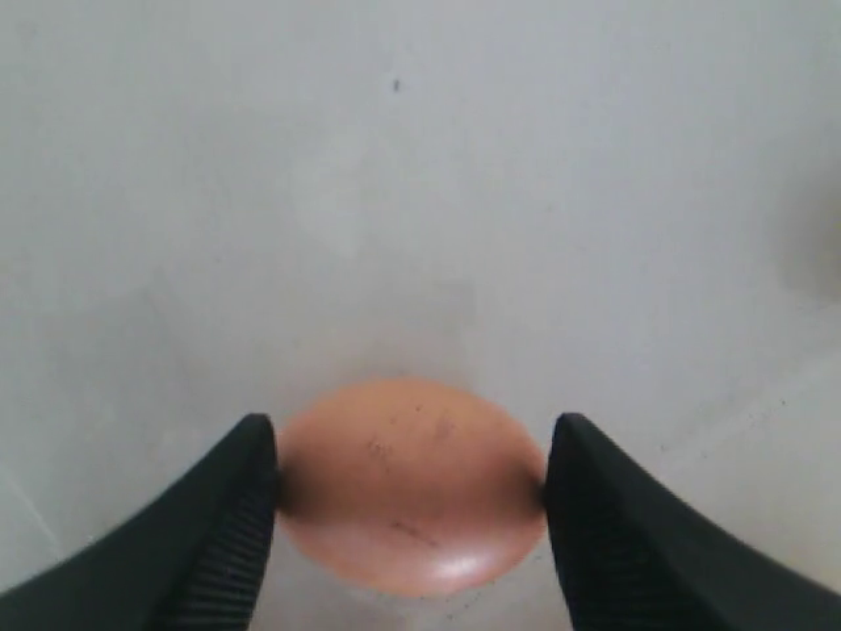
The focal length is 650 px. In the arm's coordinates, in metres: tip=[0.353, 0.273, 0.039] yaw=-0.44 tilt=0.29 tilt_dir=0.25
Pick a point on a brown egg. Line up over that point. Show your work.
Brown egg: at (410, 490)
Spot straight below the gripper: (415, 460)
Gap right in the picture ≈ -0.003 m
Gap up in the picture ≈ 0.000 m
Picture right, in the arm's axes = (cos(yaw), sin(yaw)) = (cos(-0.44), sin(-0.44)) = (0.905, -0.426)
Picture up, in the arm's axes = (-sin(yaw), cos(yaw)) = (0.426, 0.905)
Move = gap right * picture right + gap up * picture up = -0.003 * (0.905, -0.426) + 0.000 * (0.426, 0.905) = (-0.003, 0.001) m
Target = tip + move = (0.353, 0.273) + (-0.003, 0.001) = (0.350, 0.274) m
Length of the move = sqrt((-0.003)^2 + 0.001^2) = 0.003 m
Lined up to begin with (within 0.02 m)? 0.003 < 0.02, so yes
